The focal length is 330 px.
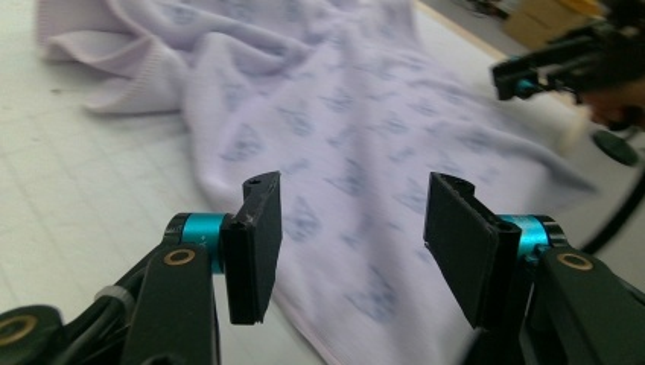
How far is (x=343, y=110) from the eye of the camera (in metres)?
0.29

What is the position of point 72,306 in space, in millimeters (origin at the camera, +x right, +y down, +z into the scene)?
(-106, 53, 139)

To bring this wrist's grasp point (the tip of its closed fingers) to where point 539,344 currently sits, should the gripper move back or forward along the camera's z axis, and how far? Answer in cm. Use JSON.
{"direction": "back", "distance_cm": 4.7}

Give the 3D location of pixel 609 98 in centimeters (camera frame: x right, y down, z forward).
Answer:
(28.8, -8.5, 32.9)

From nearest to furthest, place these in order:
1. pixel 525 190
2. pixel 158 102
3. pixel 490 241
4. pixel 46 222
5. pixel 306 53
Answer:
pixel 490 241
pixel 46 222
pixel 158 102
pixel 525 190
pixel 306 53

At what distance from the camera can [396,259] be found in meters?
0.20

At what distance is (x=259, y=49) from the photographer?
28.7 cm

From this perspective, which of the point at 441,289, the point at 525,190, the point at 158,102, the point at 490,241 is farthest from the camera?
the point at 525,190

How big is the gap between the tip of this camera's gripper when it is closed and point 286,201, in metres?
0.10

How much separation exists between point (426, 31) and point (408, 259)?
1.249ft

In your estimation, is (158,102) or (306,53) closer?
(158,102)

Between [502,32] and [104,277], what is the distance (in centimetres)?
328.0

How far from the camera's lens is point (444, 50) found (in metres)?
0.44

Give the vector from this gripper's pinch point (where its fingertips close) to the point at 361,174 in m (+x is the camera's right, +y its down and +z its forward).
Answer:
(0.019, -0.014, 0.129)

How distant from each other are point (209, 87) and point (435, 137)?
198mm

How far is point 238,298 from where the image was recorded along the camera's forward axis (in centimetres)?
7.5

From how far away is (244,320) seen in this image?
0.08m

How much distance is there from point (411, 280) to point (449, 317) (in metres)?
0.03

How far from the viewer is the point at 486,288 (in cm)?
7.2

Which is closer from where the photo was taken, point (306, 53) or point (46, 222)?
point (46, 222)

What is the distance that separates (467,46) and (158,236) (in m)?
0.48

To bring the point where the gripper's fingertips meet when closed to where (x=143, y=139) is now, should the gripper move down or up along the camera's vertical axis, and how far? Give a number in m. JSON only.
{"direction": "up", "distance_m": 0.035}

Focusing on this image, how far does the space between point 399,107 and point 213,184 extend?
19.6 cm

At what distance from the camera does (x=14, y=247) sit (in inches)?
5.80

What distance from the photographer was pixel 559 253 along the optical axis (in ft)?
0.22

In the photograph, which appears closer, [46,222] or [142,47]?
[46,222]

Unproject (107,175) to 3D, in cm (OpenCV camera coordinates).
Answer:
(-12.0, -0.4, 18.3)
